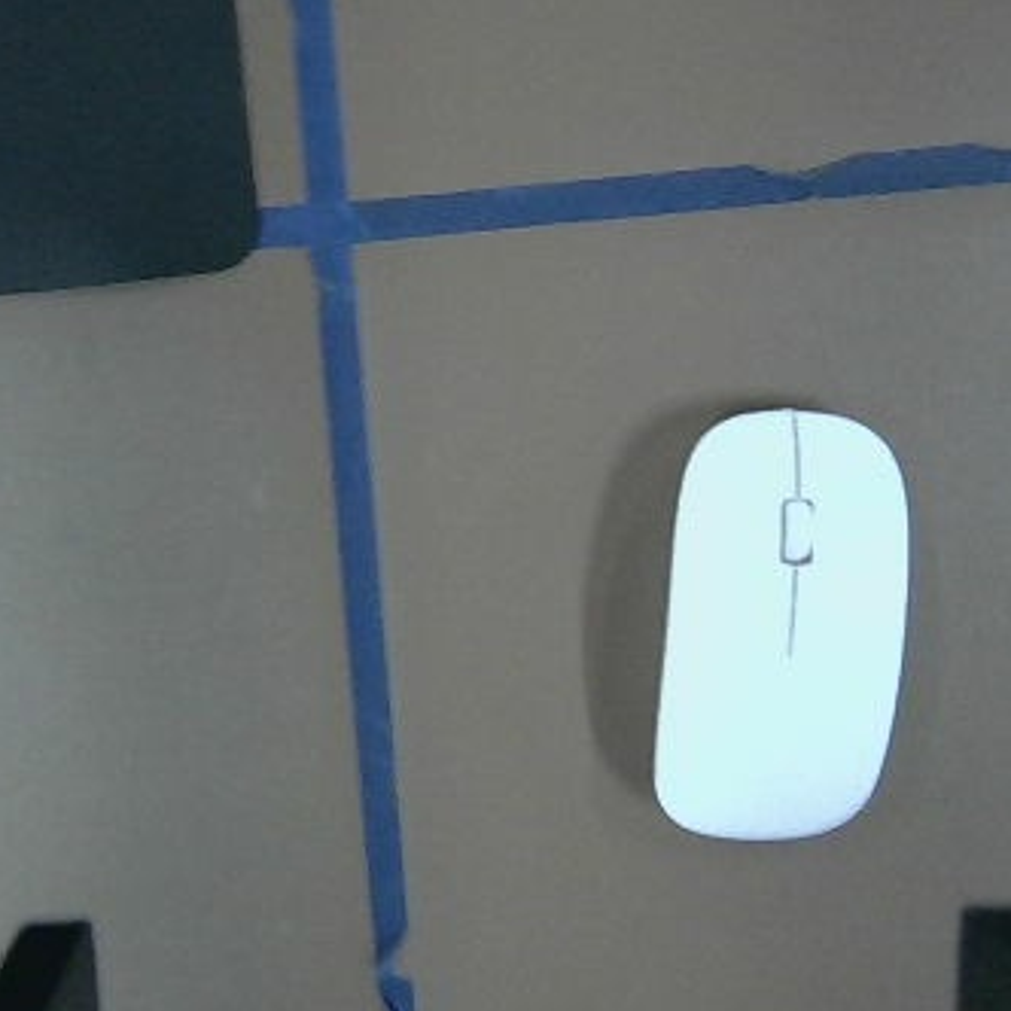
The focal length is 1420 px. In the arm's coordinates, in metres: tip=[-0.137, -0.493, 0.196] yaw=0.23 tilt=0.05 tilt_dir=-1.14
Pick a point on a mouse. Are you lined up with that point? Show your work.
Mouse: at (790, 531)
Spot straight below the gripper: (455, 534)
Offset right in the picture ≈ 0.081 m
Offset up in the picture ≈ 0.001 m
Picture right, in the arm's axes = (cos(yaw), sin(yaw)) = (cos(0.23), sin(0.23)) = (0.974, 0.228)
Picture up, in the arm's axes = (-sin(yaw), cos(yaw)) = (-0.228, 0.974)
Move = offset right × picture right + offset up × picture up = 0.081 × (0.974, 0.228) + 0.001 × (-0.228, 0.974) = (0.079, 0.019) m
Target = tip + move = (-0.137, -0.493) + (0.079, 0.019) = (-0.058, -0.474) m
Length of the move = √(0.079² + 0.019²) = 0.081 m
Lined up (within 0.02 m)? 0.081 ≥ 0.02, so no
